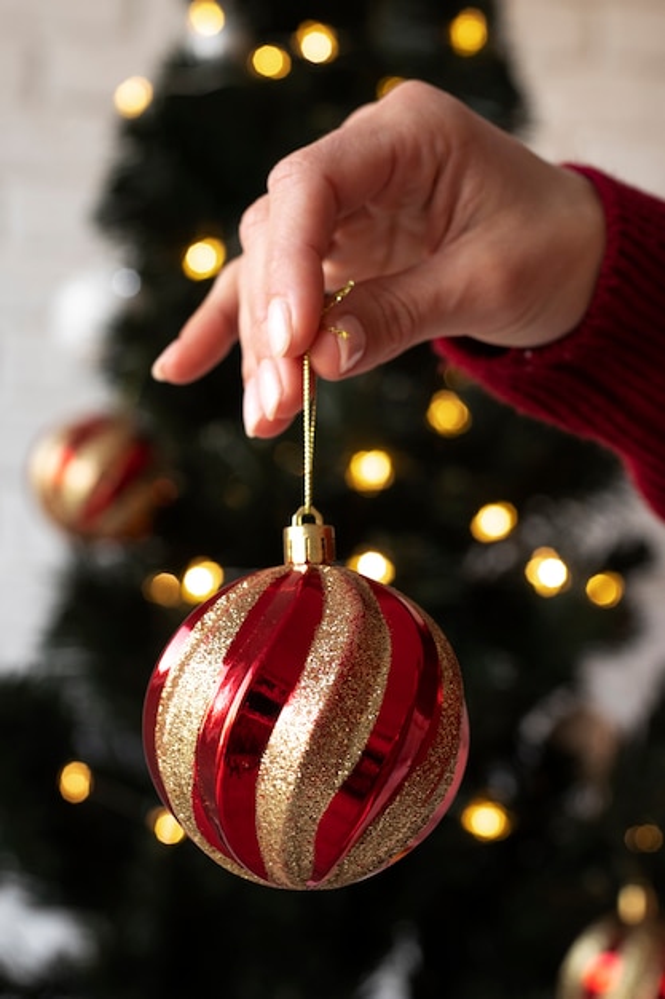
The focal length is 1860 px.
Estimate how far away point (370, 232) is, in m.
0.582
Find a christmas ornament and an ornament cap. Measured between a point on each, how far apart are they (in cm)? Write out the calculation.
Christmas ornament: pixel (306, 718), depth: about 43.6 cm
Ornament cap: pixel (308, 540), depth: about 47.6 cm
Gap across the image: about 4.1 cm
Depth gap = 47.6 - 43.6 = 4.0 cm
Distance = sqrt(gap across the image^2 + depth gap^2) = sqrt(4.1^2 + 4.0^2) = 5.7 cm
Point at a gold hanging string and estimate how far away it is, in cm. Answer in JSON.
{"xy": [311, 399], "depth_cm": 48.5}
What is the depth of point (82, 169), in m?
1.309
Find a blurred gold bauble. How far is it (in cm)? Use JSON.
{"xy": [99, 477], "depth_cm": 91.5}
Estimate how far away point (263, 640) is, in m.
0.443
